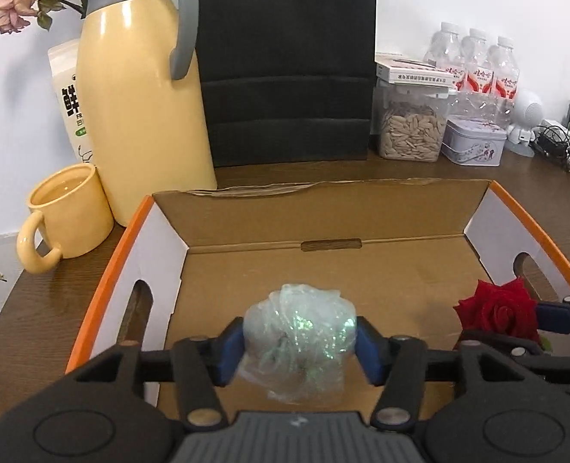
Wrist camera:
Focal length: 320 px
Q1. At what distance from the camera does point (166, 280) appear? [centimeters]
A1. 25.3

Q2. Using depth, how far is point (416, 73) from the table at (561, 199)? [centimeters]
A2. 31.9

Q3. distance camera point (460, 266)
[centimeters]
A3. 27.5

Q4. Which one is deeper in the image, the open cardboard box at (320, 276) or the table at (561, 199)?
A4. table

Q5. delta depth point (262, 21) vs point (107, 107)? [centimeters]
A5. 8.9

